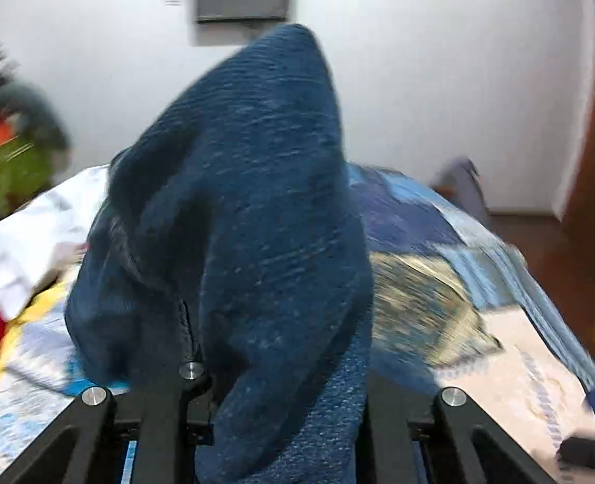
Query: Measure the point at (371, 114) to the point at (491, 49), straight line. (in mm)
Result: I get 792 millimetres.
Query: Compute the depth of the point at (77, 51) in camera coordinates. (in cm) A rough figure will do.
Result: Its depth is about 105 centimetres.
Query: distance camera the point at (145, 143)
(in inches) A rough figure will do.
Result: 3 inches from the camera.
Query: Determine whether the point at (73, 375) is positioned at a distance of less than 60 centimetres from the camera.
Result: Yes
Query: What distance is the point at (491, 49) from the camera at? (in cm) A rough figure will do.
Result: Estimated at 121 centimetres.
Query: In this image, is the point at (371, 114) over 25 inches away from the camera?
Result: Yes
